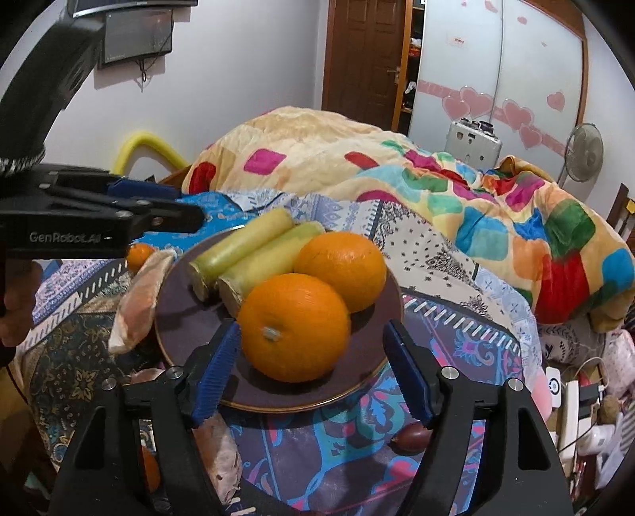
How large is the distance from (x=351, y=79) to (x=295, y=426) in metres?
2.752

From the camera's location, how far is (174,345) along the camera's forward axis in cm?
14.1

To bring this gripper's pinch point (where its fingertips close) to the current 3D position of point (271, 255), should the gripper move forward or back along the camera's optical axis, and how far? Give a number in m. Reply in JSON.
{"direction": "forward", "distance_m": 0.051}

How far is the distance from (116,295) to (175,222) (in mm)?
142

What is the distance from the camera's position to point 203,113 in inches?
47.13

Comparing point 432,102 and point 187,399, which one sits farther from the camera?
point 432,102

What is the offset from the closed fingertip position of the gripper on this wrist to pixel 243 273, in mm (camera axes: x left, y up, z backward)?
(47, 30, -34)

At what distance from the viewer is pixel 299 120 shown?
0.648 metres

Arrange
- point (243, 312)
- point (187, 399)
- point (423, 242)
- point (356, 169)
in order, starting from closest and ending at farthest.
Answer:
point (187, 399)
point (243, 312)
point (423, 242)
point (356, 169)

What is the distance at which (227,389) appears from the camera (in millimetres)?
123

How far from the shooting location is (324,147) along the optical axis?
576 mm

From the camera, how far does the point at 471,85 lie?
1125mm

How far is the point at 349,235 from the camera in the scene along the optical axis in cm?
17.4

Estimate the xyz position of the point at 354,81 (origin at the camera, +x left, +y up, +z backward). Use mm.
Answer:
(-453, 1858, -1985)

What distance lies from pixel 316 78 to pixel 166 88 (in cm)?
184.0

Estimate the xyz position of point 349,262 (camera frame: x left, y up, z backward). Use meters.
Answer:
(-0.025, 0.001, -0.153)

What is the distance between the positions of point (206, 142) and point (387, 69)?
6.047ft

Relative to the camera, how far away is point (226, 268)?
0.586 feet

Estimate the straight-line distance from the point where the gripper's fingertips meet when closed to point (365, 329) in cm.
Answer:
5.8

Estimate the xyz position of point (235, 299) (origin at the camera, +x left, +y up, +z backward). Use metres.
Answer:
(0.048, -0.024, -0.154)

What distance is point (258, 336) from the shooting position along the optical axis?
4.77 inches

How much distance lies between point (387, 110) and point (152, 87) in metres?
2.066

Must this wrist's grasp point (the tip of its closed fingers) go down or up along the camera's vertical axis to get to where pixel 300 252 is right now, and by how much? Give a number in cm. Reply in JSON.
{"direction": "up", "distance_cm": 4.5}

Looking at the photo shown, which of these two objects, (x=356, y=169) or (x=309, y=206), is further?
(x=356, y=169)

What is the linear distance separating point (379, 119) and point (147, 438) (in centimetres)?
267.1

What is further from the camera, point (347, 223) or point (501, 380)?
point (347, 223)

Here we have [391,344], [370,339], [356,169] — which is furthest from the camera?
[356,169]
